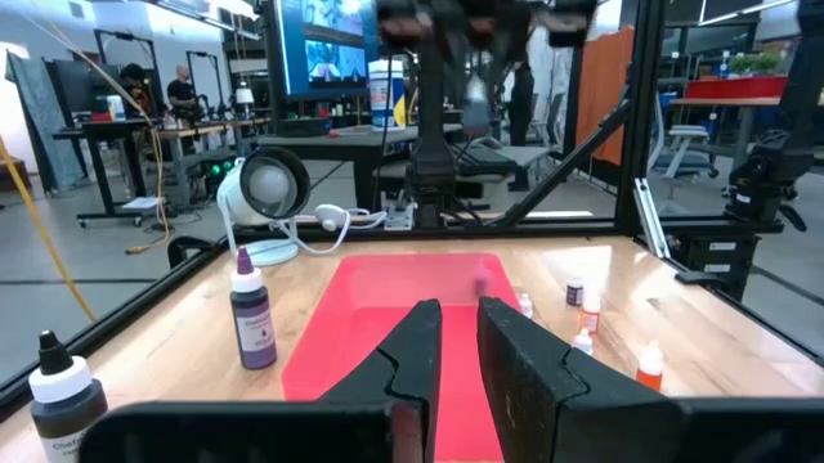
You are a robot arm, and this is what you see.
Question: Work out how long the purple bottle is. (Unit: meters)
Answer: 0.121 m

